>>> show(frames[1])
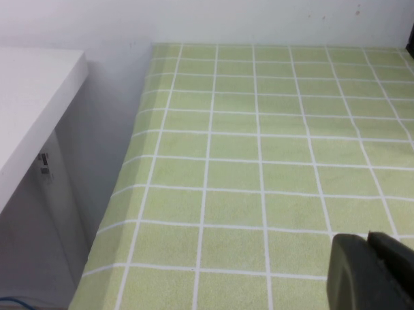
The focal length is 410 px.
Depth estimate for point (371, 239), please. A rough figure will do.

109 mm

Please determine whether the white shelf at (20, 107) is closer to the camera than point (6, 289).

Yes

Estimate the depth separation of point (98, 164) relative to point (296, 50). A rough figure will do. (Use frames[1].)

148 mm

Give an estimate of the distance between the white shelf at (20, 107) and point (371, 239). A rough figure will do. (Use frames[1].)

431 mm

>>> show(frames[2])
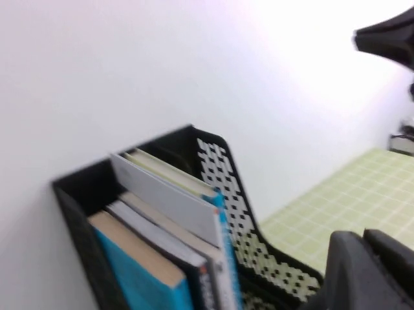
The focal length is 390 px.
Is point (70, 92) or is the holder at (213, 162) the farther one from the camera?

The holder at (213, 162)

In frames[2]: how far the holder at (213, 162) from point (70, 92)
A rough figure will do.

250 mm

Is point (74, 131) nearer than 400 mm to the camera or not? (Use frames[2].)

No

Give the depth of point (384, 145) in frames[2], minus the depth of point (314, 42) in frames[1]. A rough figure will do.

597 mm

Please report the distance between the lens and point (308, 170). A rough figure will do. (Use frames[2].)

946 mm

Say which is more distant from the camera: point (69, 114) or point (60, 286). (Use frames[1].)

Point (60, 286)

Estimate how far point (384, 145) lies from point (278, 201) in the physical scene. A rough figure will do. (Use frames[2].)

467 mm

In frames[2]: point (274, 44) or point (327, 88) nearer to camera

Point (274, 44)

